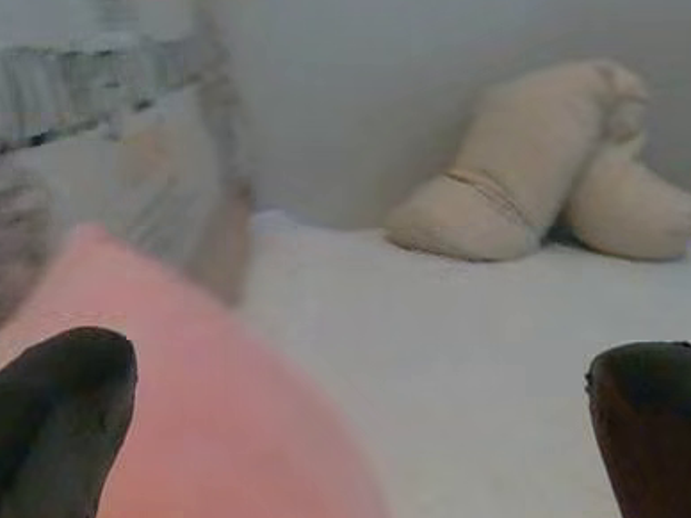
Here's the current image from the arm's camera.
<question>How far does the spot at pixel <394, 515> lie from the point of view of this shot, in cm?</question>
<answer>48.6 centimeters</answer>
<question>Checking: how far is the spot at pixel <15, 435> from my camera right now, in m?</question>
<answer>0.067 meters</answer>
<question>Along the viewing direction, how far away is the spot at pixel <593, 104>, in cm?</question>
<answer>110.5 centimeters</answer>
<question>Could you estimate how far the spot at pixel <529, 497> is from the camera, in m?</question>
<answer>0.522 meters</answer>
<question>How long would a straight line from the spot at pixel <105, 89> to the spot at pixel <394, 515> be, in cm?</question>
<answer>38.4 centimeters</answer>
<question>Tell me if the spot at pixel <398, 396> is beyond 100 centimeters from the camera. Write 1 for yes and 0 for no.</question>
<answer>0</answer>
